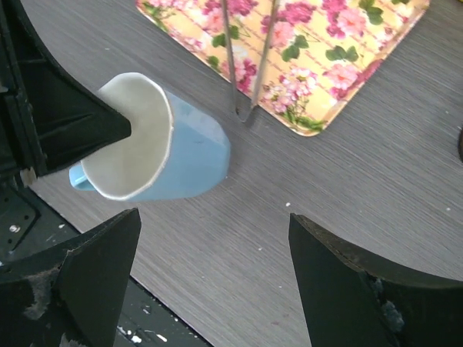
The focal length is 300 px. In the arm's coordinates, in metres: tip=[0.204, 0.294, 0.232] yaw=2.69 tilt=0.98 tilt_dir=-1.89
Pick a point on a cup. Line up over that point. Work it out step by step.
Cup: at (174, 154)
Where the gripper would land: (248, 216)
Error right in the image: about -0.028 m
Error up in the image: about 0.040 m
Image right, in the arm's axes = (cos(yaw), sin(yaw)) = (cos(2.69), sin(2.69)) = (-0.900, 0.436)
Image up, in the arm's axes = (-sin(yaw), cos(yaw)) = (-0.436, -0.900)
Move = error right * image right + error up * image up = -0.028 * (-0.900, 0.436) + 0.040 * (-0.436, -0.900) = (0.008, -0.048) m
Goal = tip + move = (0.204, 0.294) + (0.008, -0.048) = (0.212, 0.246) m
Distance to move = sqrt(0.008^2 + (-0.048)^2) = 0.049 m
Already lined up (within 0.02 m)? 0.049 >= 0.02, so no
